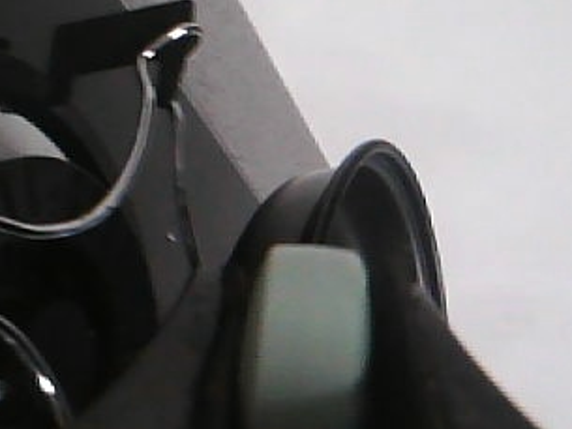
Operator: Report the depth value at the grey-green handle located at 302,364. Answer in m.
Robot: 0.10 m.
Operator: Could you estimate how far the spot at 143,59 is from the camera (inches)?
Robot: About 11 in.
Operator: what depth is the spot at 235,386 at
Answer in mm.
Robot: The camera is 105 mm from the spot at 235,386.
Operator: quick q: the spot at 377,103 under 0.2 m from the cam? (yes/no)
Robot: No
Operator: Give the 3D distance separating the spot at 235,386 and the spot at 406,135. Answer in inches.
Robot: I'd say 19 in.
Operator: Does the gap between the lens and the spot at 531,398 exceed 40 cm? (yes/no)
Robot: Yes
